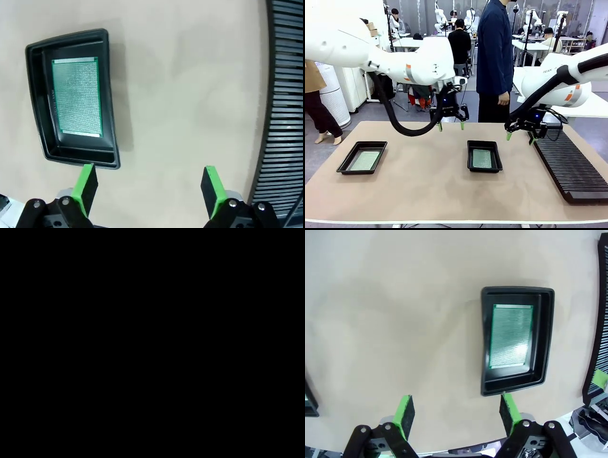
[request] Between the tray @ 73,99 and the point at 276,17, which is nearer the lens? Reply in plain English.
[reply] It's the point at 276,17.
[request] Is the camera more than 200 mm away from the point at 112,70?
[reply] Yes.
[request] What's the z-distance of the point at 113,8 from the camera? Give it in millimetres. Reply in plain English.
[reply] I'd say 227 mm.
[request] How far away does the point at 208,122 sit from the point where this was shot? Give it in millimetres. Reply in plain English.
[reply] 252 mm, roughly.
